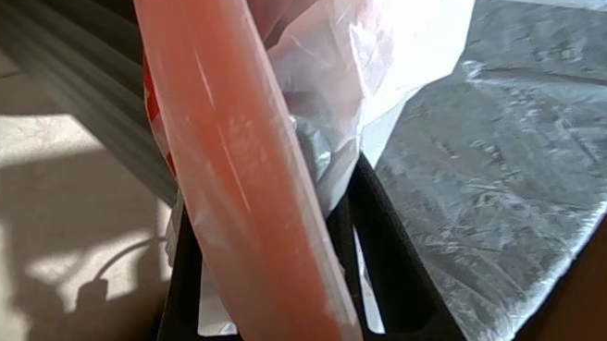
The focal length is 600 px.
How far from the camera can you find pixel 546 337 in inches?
53.63

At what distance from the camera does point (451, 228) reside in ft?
0.828

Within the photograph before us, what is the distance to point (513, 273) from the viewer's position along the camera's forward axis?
9.64 inches

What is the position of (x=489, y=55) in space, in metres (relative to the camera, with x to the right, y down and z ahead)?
(0.074, -0.047, 0.260)

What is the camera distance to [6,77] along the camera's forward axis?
352mm

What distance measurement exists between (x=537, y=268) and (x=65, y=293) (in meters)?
0.369

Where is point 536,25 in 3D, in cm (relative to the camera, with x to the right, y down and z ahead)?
(9.1, -5.8, 25.7)

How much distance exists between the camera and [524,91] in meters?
0.258

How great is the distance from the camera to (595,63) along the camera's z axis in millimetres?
257

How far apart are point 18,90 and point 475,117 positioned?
0.272 meters

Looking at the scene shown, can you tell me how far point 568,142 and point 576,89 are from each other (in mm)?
22

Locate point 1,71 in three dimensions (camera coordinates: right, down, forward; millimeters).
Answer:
(-185, -61, 348)

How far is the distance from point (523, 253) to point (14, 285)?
36.0 cm

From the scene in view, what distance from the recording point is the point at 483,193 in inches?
10.05

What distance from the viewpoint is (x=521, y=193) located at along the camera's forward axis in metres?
0.255

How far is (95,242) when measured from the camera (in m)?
0.473

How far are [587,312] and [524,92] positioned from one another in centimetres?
116.3

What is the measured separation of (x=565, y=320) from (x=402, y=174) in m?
1.201
